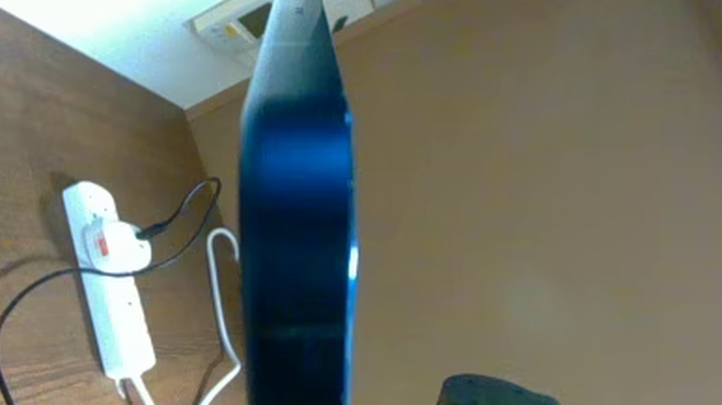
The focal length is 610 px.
Input: farther from camera: pixel (x=56, y=327) or pixel (x=640, y=359)?
Output: Pixel (x=640, y=359)
Input: is pixel (x=101, y=269) closer than 250 mm to the camera
Output: No
Input: nearer the camera? pixel (x=152, y=219) or pixel (x=663, y=15)
Output: Pixel (x=152, y=219)
